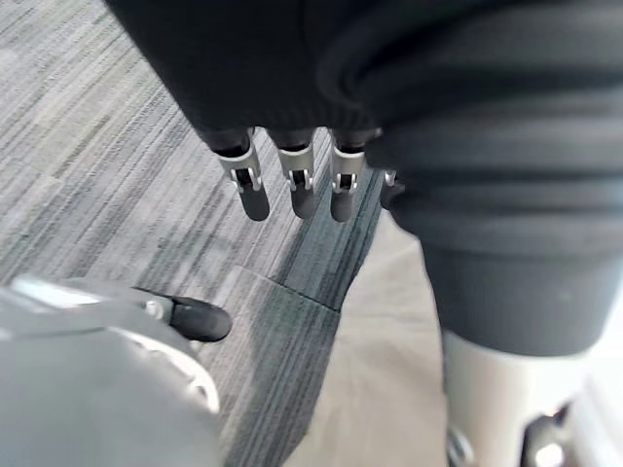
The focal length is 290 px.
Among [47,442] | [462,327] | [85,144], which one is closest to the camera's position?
[462,327]

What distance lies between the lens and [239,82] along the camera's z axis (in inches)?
2.69

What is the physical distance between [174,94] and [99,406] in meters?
0.169

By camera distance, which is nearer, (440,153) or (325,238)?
(440,153)

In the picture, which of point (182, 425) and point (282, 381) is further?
point (282, 381)

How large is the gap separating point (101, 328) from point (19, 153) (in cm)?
45.0

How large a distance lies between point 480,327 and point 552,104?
0.145ft

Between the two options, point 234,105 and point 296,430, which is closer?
point 234,105

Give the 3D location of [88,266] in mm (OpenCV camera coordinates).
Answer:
(-344, 35, 439)

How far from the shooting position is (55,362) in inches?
6.30

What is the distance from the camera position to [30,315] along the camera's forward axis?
0.574ft

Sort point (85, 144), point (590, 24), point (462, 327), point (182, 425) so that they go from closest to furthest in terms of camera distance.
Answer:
point (590, 24) < point (462, 327) < point (182, 425) < point (85, 144)

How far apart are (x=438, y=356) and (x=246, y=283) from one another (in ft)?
1.160

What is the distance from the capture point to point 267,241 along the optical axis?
534 mm

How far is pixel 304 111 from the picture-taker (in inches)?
2.98

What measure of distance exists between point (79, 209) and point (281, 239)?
31.4cm

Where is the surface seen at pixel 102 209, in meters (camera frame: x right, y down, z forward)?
(-0.338, -0.051, 0.461)

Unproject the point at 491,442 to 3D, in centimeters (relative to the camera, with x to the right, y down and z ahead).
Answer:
(4.1, 4.7, 7.0)

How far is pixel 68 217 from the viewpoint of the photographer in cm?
44.5

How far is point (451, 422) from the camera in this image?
7.8 cm

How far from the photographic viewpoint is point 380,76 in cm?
5.3

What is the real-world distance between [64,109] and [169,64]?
0.584 metres

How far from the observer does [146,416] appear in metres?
0.168
